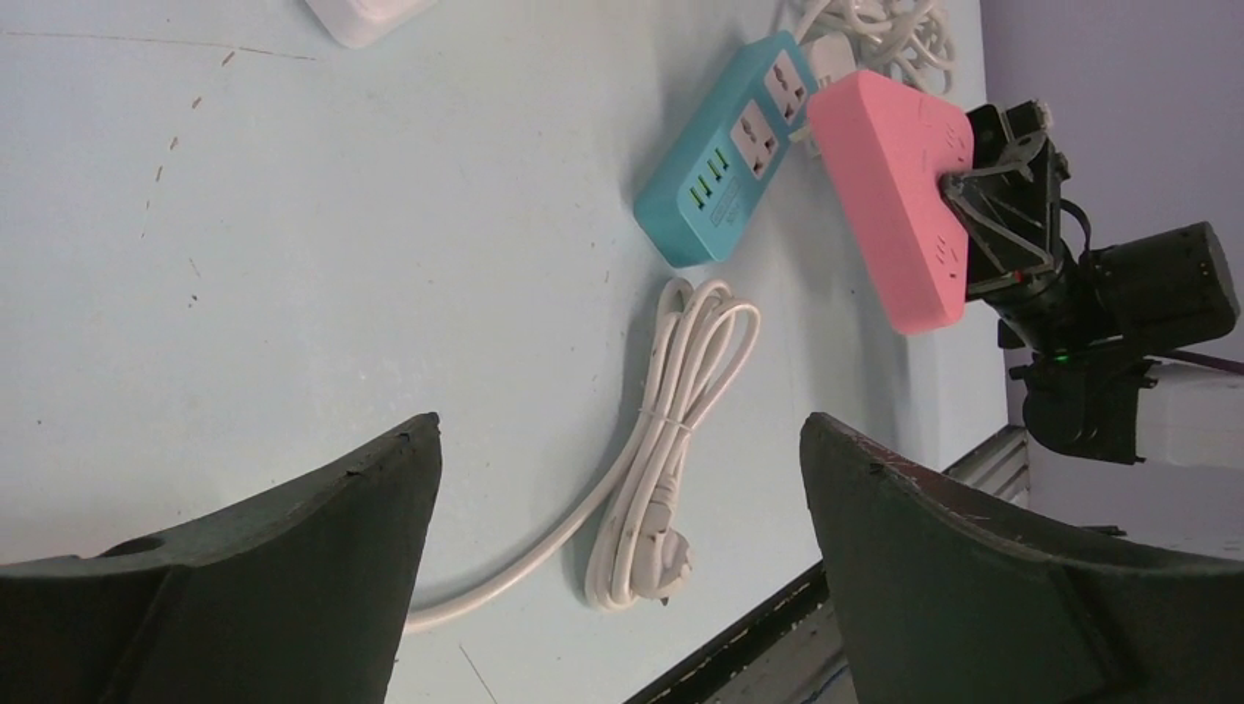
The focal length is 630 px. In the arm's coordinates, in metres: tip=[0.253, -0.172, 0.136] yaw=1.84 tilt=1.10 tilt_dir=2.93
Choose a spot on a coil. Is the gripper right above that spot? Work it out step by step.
Coil: pixel (678, 418)
Where the gripper would land: (400, 413)
Error right in the picture ≈ 0.134 m
Error up in the picture ≈ -0.008 m
Picture right, in the arm's axes = (cos(yaw), sin(yaw)) = (cos(1.84), sin(1.84)) = (-0.266, 0.964)
Picture up, in the arm's axes = (-sin(yaw), cos(yaw)) = (-0.964, -0.266)
Move = error right × picture right + error up × picture up = 0.134 × (-0.266, 0.964) + (-0.008) × (-0.964, -0.266) = (-0.028, 0.131) m
New position = tip + move = (0.253, -0.172) + (-0.028, 0.131) = (0.225, -0.041) m
Distance to move = √((-0.028)² + 0.131²) = 0.134 m
Lined up (within 0.02 m)? 0.134 ≥ 0.02, so no
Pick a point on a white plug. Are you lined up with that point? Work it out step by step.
White plug: pixel (656, 566)
Where the gripper would land: (400, 413)
Error right in the picture ≈ 0.106 m
Error up in the picture ≈ -0.074 m
Picture right, in the arm's axes = (cos(yaw), sin(yaw)) = (cos(1.84), sin(1.84)) = (-0.266, 0.964)
Picture up, in the arm's axes = (-sin(yaw), cos(yaw)) = (-0.964, -0.266)
Move = error right × picture right + error up × picture up = 0.106 × (-0.266, 0.964) + (-0.074) × (-0.964, -0.266) = (0.043, 0.122) m
New position = tip + move = (0.253, -0.172) + (0.043, 0.122) = (0.296, -0.050) m
Distance to move = √(0.043² + 0.122²) = 0.129 m
Lined up (within 0.02 m)? 0.129 ≥ 0.02, so no
